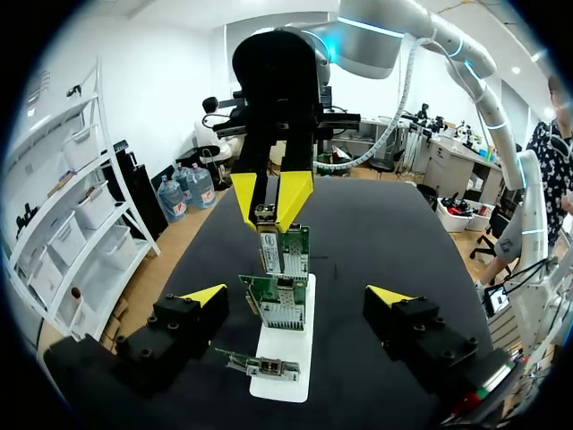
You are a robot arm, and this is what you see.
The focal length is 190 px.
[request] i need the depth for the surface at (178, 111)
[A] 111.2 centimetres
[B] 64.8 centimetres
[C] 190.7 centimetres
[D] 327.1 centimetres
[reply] C
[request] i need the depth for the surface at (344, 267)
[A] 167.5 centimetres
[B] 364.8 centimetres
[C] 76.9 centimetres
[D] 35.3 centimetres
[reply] D
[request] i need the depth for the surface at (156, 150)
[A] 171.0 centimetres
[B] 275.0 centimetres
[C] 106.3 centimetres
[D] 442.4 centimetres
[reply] A
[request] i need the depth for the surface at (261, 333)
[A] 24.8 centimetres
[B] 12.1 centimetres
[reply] A
